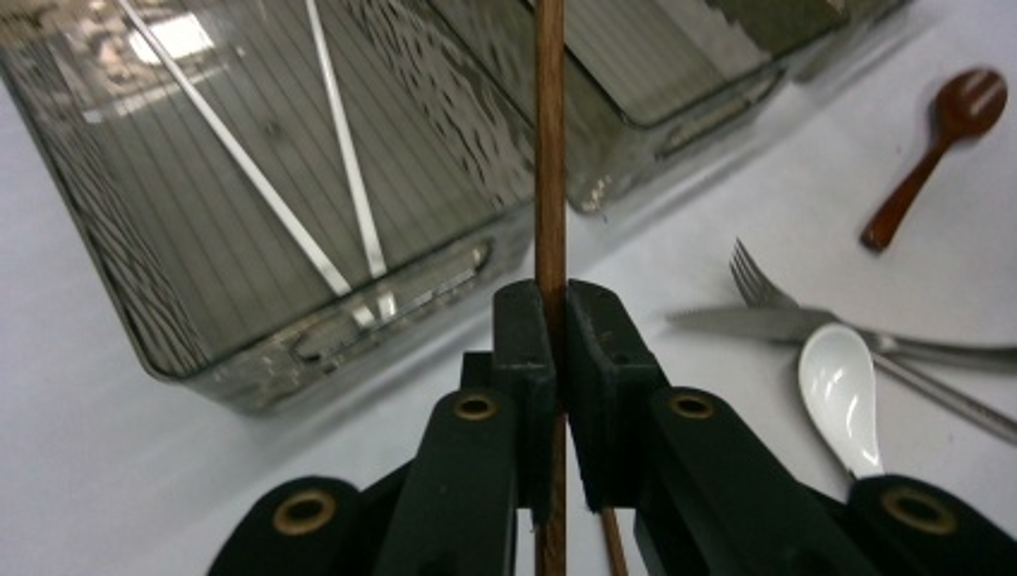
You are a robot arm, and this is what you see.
Prompt: Considering only the image's vertical axis, to reach the wooden spoon at pixel x=972, y=94, which way does the white spoon at pixel x=835, y=366 need to move?
Response: up

Prompt: Which way sideways should the wooden spoon at pixel x=972, y=94 move so that it sits halfway across the photo horizontally?
Response: left

